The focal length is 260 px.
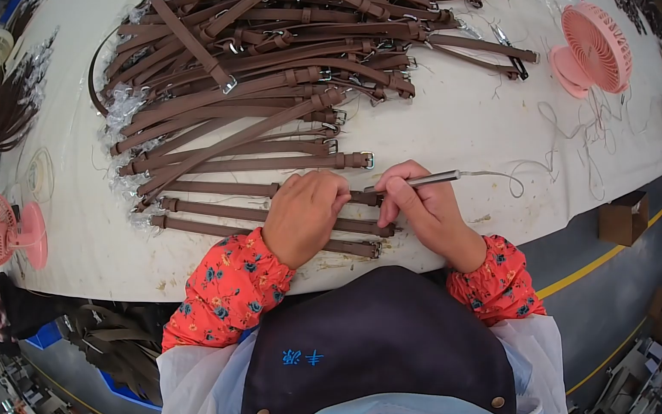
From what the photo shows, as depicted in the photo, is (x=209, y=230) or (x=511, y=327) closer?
(x=511, y=327)

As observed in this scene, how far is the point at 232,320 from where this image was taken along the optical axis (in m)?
0.271

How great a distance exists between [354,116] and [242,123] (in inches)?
5.80

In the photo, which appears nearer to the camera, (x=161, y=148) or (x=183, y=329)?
(x=183, y=329)

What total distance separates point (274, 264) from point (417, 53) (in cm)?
33.4

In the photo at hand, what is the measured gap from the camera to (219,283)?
0.896 feet

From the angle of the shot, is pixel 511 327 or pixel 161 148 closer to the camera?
pixel 511 327

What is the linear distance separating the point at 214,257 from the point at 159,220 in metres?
0.130

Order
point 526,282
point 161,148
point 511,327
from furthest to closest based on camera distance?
1. point 161,148
2. point 526,282
3. point 511,327

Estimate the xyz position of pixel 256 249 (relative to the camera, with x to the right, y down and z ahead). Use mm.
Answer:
(-83, 47, 282)

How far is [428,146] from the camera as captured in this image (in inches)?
12.75

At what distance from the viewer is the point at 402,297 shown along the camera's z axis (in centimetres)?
25.7

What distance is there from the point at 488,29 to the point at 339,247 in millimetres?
416

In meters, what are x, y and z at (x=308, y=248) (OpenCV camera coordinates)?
(-0.024, 0.046, 0.285)

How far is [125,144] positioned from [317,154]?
30.0cm

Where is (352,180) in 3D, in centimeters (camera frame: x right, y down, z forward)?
(2.7, -3.3, 32.9)

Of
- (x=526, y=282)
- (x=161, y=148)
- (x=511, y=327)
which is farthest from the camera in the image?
(x=161, y=148)

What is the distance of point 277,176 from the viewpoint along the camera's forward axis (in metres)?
0.333

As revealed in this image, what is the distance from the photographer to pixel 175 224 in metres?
0.338

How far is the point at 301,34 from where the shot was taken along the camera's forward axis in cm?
27.9

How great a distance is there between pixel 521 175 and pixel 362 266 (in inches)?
10.76

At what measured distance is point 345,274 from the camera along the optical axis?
33.8 centimetres

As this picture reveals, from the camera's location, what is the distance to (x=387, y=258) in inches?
13.27
